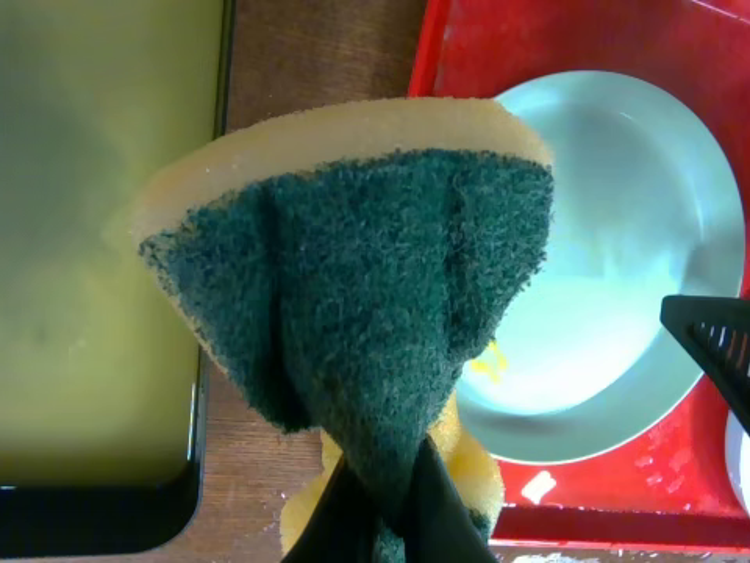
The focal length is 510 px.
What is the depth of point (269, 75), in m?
0.212
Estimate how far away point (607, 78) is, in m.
0.233
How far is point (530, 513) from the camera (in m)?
0.280
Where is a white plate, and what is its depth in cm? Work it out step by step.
Pixel: (586, 374)
Endpoints: (581, 459), (635, 78)
Size in pixels = √((635 - 581)² + (459 - 78)²) = 385 px
True size ≈ 19.2 cm
Depth = focal length · true size / size in pixels = 510 · 19.2 / 385 = 25.4 cm
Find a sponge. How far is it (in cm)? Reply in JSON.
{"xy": [339, 235], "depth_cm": 6.5}
